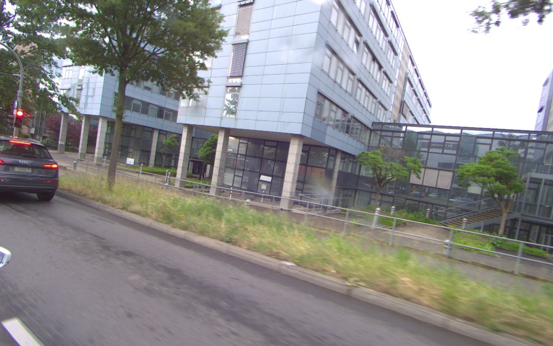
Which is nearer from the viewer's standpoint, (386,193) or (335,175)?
(335,175)

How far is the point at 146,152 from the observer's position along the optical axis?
43.2m

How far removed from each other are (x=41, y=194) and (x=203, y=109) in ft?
60.7

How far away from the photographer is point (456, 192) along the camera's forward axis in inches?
1078

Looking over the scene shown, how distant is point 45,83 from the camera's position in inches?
886

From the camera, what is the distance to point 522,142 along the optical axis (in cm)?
2589

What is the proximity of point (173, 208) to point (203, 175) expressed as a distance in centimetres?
3822

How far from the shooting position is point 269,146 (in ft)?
94.5

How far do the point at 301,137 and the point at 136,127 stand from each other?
3261 centimetres

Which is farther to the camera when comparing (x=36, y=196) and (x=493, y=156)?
(x=493, y=156)

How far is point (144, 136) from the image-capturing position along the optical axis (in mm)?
47739

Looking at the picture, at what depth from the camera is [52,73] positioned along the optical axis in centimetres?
2245

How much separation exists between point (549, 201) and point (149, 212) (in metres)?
30.7

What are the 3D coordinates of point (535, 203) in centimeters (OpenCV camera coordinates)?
(1917, 163, 2113)

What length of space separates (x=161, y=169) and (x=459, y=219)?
122 ft

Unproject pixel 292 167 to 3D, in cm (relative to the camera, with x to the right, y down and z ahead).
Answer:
(108, -96, 2055)

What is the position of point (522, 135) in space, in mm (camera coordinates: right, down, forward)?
(21423, -3760, 24844)

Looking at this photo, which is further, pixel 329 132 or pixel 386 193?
pixel 386 193

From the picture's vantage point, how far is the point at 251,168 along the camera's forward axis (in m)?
30.2

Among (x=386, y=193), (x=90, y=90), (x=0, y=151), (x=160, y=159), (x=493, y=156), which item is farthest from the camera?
(x=160, y=159)

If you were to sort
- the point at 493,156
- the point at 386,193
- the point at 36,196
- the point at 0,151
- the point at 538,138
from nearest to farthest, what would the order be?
1. the point at 0,151
2. the point at 36,196
3. the point at 493,156
4. the point at 538,138
5. the point at 386,193

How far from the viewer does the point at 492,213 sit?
923 inches

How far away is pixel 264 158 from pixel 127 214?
22.3 metres
